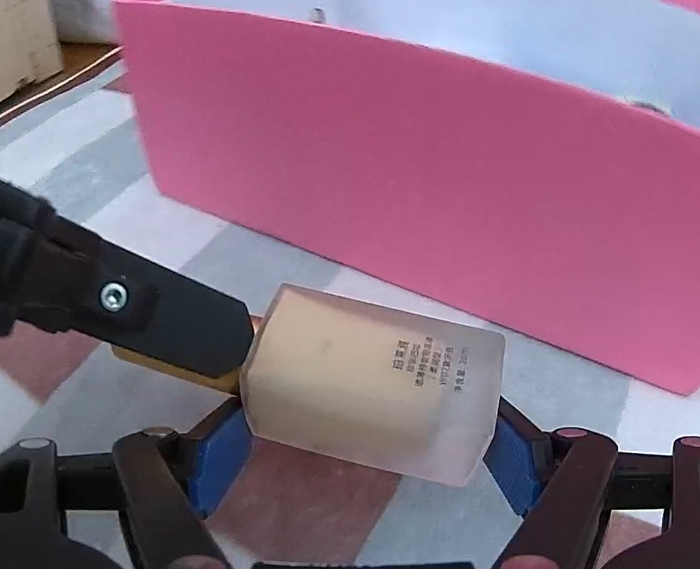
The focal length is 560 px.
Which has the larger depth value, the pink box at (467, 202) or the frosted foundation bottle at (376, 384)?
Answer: The pink box.
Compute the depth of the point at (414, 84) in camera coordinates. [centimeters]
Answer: Approx. 17.1 centimeters.
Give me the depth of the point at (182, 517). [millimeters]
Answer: Approx. 68 millimeters.
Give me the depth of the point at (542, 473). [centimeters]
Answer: Approx. 9.6 centimeters.
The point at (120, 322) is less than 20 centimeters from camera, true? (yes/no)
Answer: Yes.
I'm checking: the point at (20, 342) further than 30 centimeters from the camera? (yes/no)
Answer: No.
